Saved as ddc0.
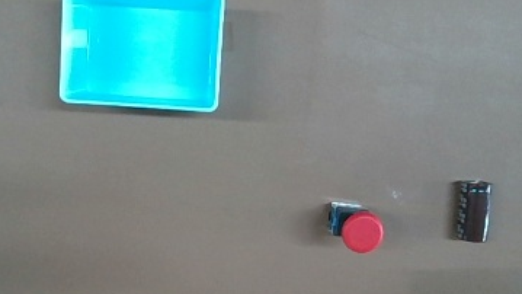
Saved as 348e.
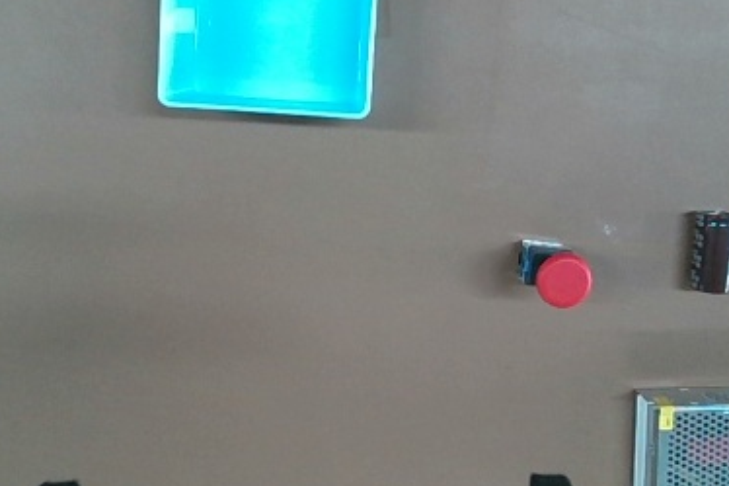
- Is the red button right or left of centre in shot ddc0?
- Right
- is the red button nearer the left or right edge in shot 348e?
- Right
